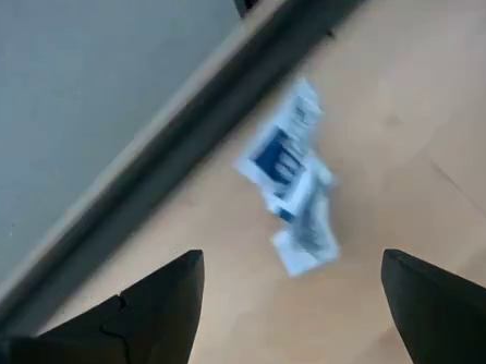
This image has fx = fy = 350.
1. how much to move the arm left or right and up or down so it lines up with the stray packet located at <294, 180>
Use mm.
Right by 4 millimetres, up by 14 millimetres.
2. depth of the stray packet located at <294, 180>
Use mm.
Roughly 144 millimetres.
